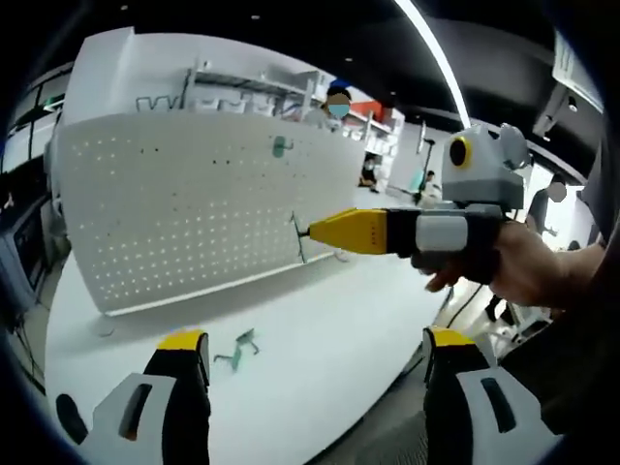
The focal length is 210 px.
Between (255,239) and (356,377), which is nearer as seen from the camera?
(356,377)

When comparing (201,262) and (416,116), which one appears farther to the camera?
(416,116)

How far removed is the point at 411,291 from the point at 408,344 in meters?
0.22

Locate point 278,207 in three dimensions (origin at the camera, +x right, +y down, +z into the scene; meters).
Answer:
(-0.076, -0.063, 0.442)

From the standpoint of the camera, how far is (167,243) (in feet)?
0.98

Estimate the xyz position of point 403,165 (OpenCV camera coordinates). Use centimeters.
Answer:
(227.0, -180.1, 462.4)

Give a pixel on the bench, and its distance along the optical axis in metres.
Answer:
(320,330), 0.380 metres

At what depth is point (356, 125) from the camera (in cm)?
344.8

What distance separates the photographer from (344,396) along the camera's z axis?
0.25m

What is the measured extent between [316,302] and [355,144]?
0.42m

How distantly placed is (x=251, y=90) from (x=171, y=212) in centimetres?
281.2

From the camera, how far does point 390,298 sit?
0.51 metres

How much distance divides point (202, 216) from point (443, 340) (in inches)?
14.81

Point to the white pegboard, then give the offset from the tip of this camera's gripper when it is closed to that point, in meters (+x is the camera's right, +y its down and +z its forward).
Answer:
[195, 203], offset (-0.201, -0.107, 0.186)

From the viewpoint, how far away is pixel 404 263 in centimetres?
70.9

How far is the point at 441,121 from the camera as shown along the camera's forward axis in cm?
385.3

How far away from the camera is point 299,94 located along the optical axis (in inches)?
90.09

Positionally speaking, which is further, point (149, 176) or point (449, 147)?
point (149, 176)

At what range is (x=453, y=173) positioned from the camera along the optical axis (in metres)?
0.14
